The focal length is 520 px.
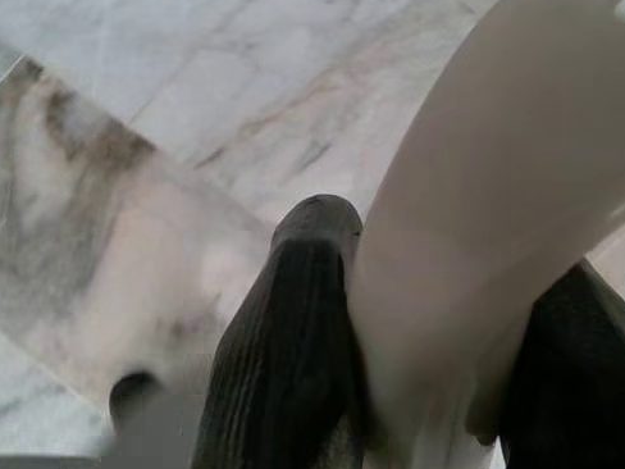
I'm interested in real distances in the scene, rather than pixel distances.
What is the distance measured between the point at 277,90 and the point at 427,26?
220mm

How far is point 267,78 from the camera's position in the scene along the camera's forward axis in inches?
26.75

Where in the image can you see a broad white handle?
[541,121]

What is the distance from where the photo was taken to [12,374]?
671mm

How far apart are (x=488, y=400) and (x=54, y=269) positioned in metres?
0.70

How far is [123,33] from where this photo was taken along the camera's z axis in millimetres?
700

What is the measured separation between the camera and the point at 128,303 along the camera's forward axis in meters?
0.66

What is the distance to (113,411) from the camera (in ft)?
2.14

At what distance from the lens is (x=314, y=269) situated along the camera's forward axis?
0.07 meters

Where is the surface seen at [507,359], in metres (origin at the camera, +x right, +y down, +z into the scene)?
(0.024, 0.015, 0.064)

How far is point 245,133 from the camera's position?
0.67m

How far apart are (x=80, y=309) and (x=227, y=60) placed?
0.37 meters

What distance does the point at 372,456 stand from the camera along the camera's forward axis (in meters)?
0.07

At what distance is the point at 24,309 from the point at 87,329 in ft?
0.28

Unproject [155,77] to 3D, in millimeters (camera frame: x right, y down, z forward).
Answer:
(-209, -210, 690)
